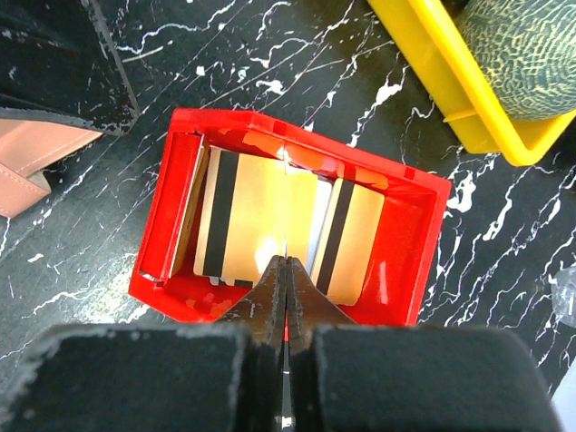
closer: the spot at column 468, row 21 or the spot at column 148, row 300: the spot at column 148, row 300
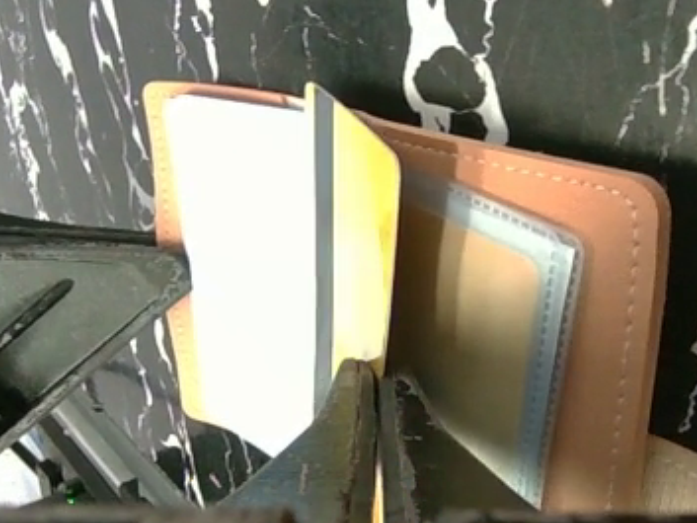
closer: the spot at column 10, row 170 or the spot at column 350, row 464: the spot at column 350, row 464
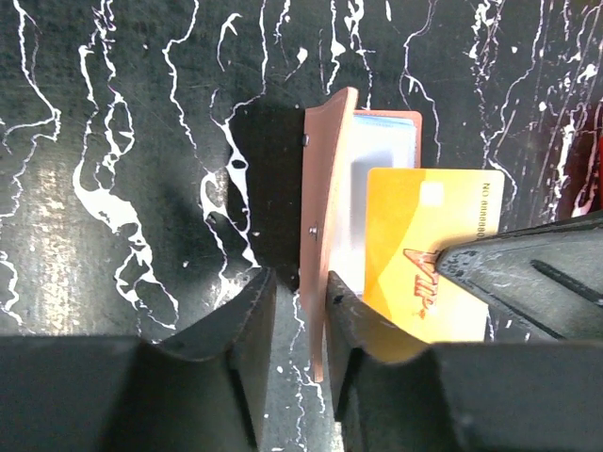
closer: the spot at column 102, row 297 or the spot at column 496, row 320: the spot at column 102, row 297
